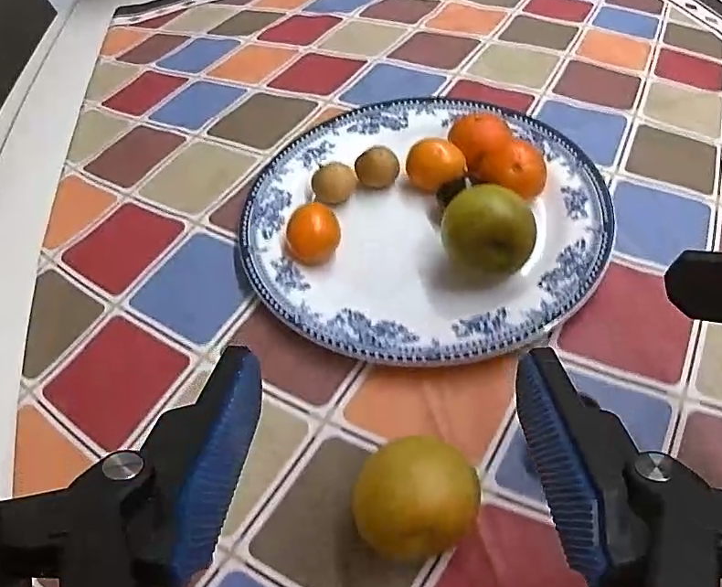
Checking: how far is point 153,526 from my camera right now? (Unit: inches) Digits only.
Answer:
2.9
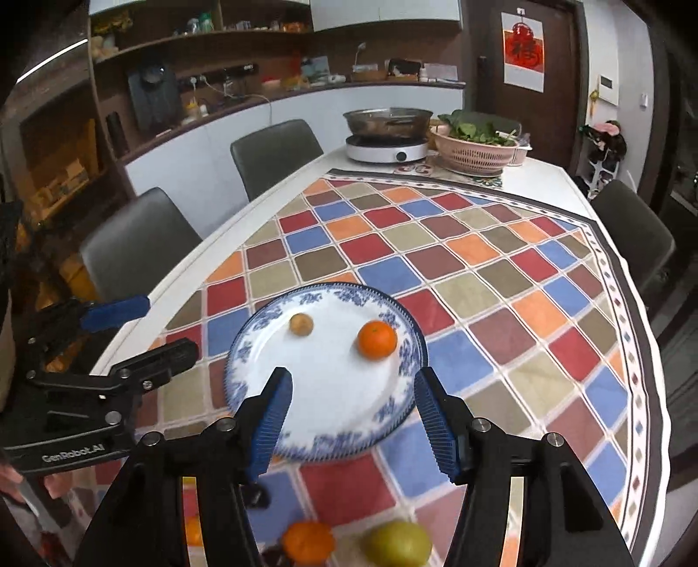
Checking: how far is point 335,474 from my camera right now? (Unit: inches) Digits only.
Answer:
7.9
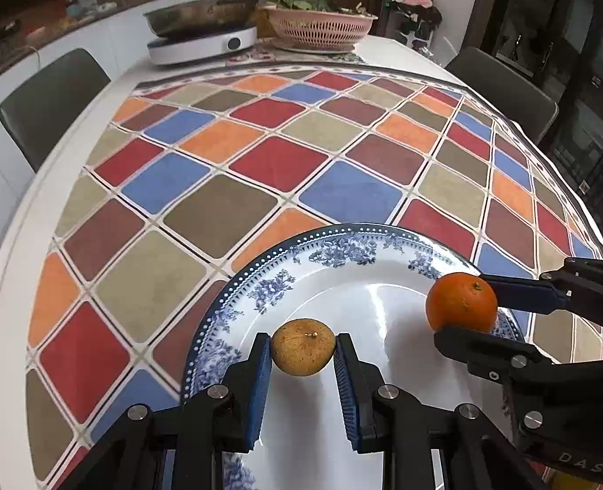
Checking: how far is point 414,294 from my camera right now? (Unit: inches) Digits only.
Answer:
6.5
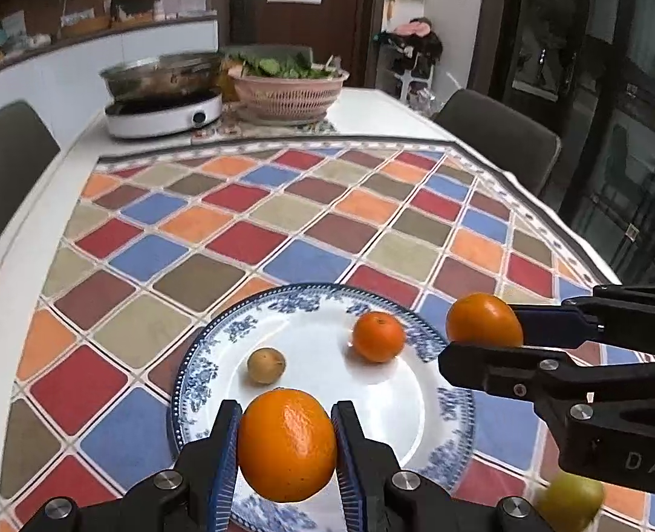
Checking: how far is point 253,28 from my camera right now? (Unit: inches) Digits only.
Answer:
75.0
